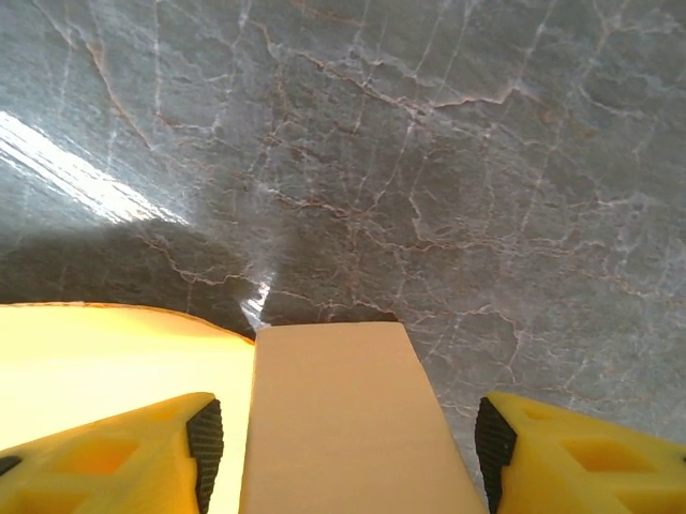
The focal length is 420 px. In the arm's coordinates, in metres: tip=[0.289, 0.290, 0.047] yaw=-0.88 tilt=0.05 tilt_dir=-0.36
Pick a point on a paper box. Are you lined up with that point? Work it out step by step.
Paper box: pixel (333, 387)
Going straight down, the gripper lands at: (349, 410)
Gap right in the picture ≈ -0.003 m
Gap up in the picture ≈ 0.004 m
Picture right, in the arm's axes = (cos(yaw), sin(yaw)) = (cos(-0.88), sin(-0.88)) = (0.637, -0.771)
Picture up, in the arm's axes = (-sin(yaw), cos(yaw)) = (0.771, 0.637)
Move = gap right * picture right + gap up * picture up = -0.003 * (0.637, -0.771) + 0.004 * (0.771, 0.637) = (0.001, 0.005) m
Target = tip + move = (0.289, 0.290) + (0.001, 0.005) = (0.290, 0.295) m
Length of the move = sqrt(0.001^2 + 0.005^2) = 0.005 m
Lined up (within 0.02 m)? 0.005 < 0.02, so yes
